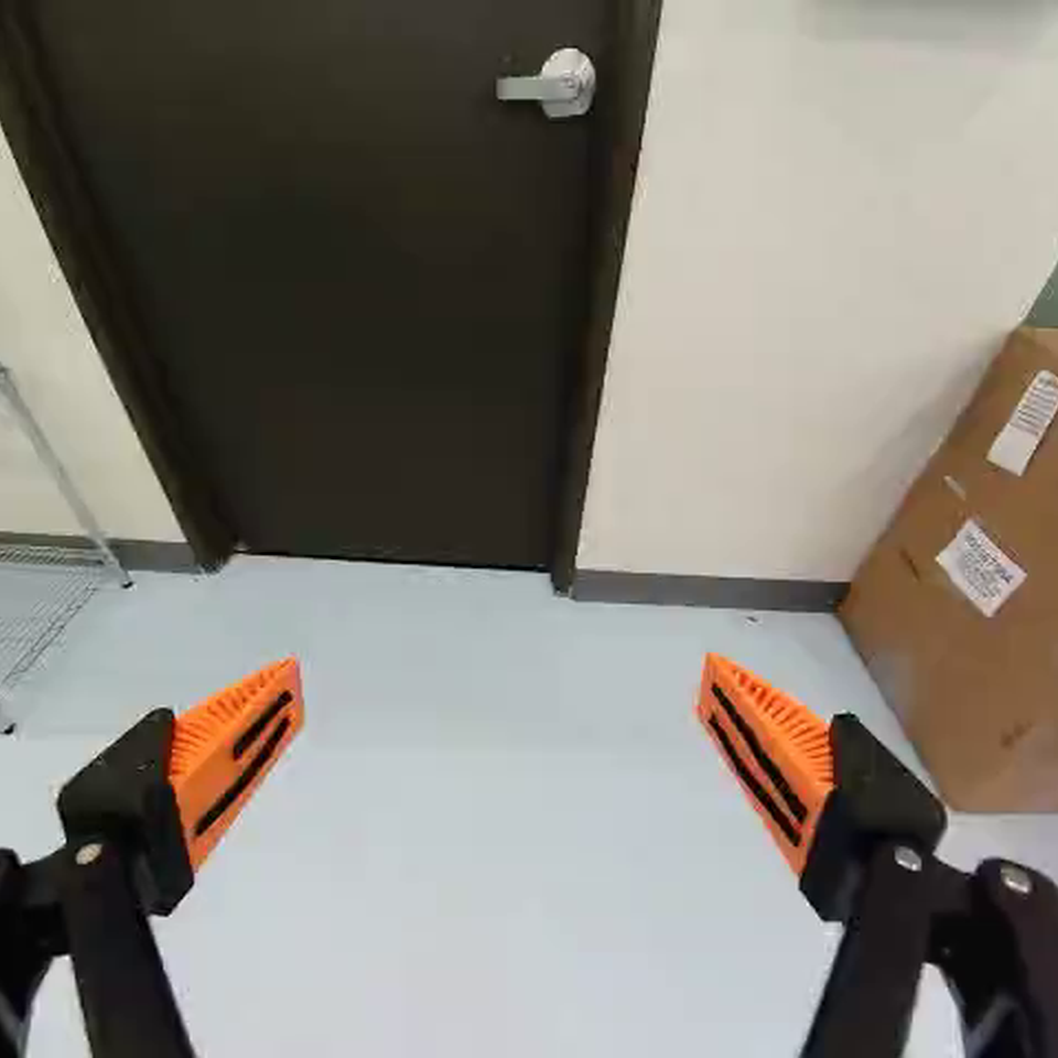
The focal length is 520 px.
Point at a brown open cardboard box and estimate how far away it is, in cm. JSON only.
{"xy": [1010, 574], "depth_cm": 81.9}
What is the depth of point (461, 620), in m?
1.248
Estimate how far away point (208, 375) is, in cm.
112.4
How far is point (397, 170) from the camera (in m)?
0.862
